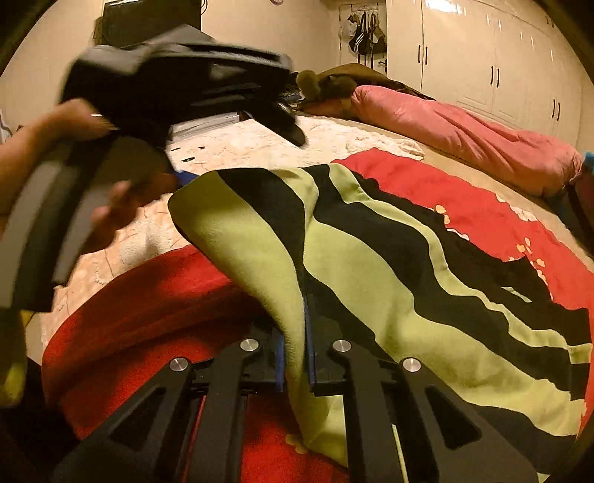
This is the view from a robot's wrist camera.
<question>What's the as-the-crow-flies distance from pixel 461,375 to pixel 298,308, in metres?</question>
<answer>About 0.117 metres</answer>
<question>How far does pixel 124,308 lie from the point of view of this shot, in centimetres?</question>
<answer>About 14.9 centimetres</answer>
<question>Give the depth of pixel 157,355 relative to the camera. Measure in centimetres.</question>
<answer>About 13.0 centimetres</answer>
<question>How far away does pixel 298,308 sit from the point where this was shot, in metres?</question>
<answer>About 0.096 metres</answer>
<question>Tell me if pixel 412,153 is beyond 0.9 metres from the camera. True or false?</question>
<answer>False</answer>
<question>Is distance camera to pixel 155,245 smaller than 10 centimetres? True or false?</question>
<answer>False</answer>
